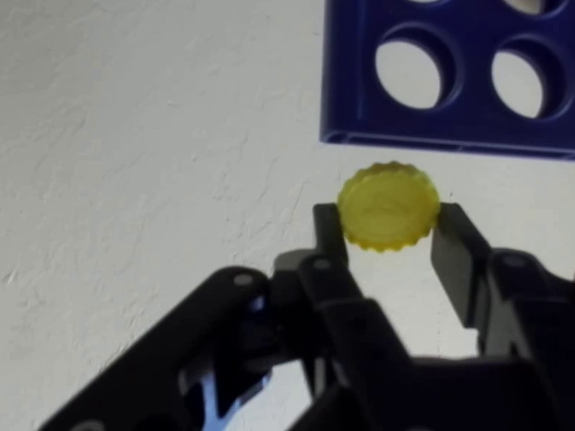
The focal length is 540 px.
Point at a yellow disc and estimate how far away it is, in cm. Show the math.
Pixel: (388, 197)
Edge pixels: (384, 163), (392, 249)
Span in the image = √((392 - 384)² + (249 - 163)²) = 86 px
Real span ≈ 2.8 cm
Depth = focal length × real span / span in the image = 540 × 2.8 / 86 = 17.6 cm
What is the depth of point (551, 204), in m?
0.624
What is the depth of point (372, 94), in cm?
14.9
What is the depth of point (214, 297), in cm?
11.0
